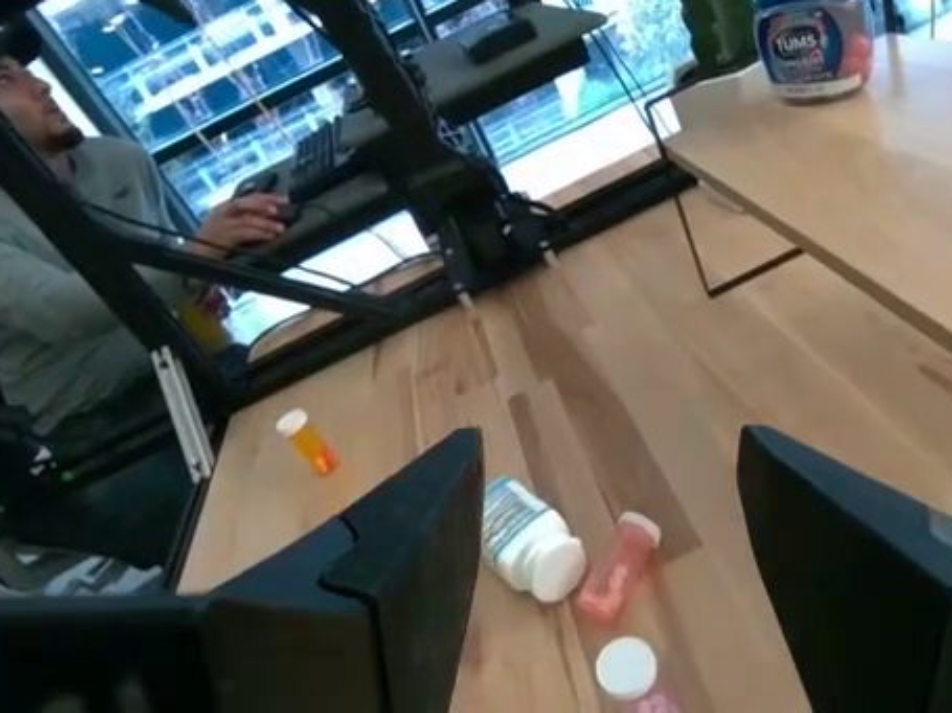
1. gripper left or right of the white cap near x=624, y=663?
left
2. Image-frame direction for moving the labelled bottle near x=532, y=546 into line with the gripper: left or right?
right
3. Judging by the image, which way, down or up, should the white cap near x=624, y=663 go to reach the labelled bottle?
up
